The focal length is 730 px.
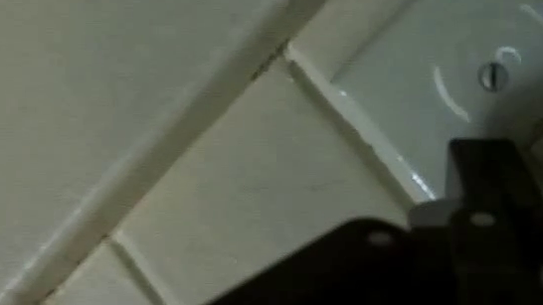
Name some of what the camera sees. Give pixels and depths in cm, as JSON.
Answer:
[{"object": "cream-white wall plate", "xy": [420, 38], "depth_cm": 17.2}]

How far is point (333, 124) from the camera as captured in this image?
192mm

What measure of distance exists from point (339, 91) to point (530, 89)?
4.9cm

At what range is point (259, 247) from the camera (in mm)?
208

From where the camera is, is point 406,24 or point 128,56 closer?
point 406,24

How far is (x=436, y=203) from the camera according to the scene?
0.164 meters

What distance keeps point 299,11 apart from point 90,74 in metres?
0.061

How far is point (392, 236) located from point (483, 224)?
0.68 inches

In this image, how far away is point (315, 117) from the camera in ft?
0.635

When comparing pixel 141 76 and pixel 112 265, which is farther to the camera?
pixel 112 265

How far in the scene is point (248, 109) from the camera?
0.664 feet

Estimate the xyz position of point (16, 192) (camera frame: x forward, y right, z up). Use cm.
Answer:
(22.4, -7.4, -1.1)

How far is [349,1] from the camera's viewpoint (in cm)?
18.2

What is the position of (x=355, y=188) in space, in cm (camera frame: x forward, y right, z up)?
(19.1, 2.2, -0.9)

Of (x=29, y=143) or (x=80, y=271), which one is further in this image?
(x=80, y=271)

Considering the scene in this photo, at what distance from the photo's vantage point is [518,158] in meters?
0.151

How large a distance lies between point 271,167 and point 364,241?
0.283 ft

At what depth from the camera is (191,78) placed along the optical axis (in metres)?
0.189
